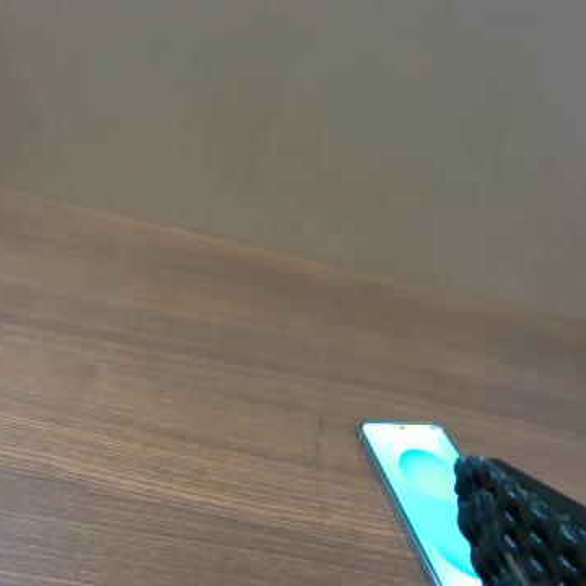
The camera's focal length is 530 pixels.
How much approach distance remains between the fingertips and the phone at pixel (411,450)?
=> Around 0.213 m
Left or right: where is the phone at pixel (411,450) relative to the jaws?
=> Right
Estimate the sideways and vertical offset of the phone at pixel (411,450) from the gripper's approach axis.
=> 0.130 m to the right, 0.187 m down
